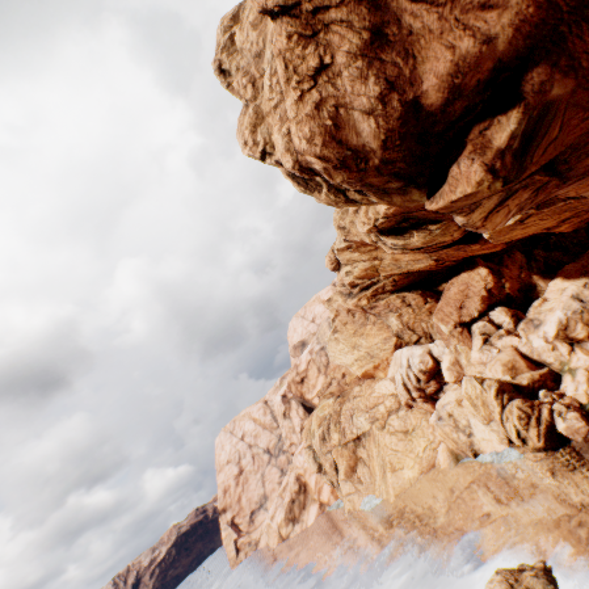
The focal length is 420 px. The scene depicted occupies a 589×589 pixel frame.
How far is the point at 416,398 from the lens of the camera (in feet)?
198

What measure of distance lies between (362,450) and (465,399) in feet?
104

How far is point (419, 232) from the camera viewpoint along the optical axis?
1648 inches

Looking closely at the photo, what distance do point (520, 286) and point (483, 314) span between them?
6543 mm

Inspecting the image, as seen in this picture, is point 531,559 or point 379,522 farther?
point 379,522

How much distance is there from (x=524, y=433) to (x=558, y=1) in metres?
34.9

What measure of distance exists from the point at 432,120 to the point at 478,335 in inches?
1469

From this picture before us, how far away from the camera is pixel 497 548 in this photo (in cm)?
3203

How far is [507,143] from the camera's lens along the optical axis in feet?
53.4

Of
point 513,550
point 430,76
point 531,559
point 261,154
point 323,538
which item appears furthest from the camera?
point 323,538

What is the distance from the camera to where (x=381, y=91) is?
53.2ft

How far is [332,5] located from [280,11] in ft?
7.61

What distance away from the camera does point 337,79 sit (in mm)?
16940

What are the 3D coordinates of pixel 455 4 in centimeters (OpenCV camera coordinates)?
(553, -996, 1385)

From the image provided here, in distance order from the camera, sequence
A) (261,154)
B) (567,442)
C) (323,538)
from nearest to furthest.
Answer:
(261,154)
(567,442)
(323,538)

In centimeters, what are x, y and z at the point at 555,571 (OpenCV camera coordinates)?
(1515, 1594, 2612)

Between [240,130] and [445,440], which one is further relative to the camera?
[445,440]

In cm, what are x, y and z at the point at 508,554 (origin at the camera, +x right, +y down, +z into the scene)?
(1463, 1763, 3062)

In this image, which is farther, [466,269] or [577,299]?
[466,269]

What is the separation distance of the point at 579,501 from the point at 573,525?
7.25ft

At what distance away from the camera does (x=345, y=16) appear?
15903mm

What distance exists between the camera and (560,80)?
14775 millimetres

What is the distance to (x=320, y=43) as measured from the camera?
16885 millimetres
